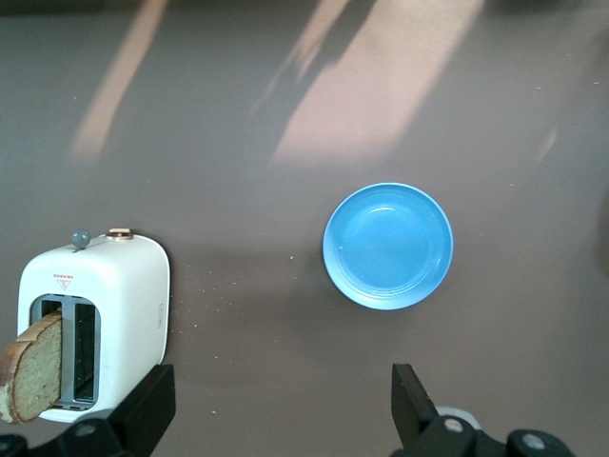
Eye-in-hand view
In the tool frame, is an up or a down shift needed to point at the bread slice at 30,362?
Down
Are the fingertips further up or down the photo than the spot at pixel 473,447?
Up
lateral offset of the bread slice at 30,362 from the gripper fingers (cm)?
Left by 29.8 cm
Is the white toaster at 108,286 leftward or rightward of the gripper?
Left
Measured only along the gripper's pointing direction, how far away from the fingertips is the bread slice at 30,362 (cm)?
23.4 cm
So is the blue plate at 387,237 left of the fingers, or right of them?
Right
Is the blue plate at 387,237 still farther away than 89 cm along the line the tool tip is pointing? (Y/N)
N
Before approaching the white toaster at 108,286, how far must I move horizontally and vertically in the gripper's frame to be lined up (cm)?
Left by 23.0 cm, down by 2.7 cm
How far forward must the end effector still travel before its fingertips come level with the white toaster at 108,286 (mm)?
276 mm
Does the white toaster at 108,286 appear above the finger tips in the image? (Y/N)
Y
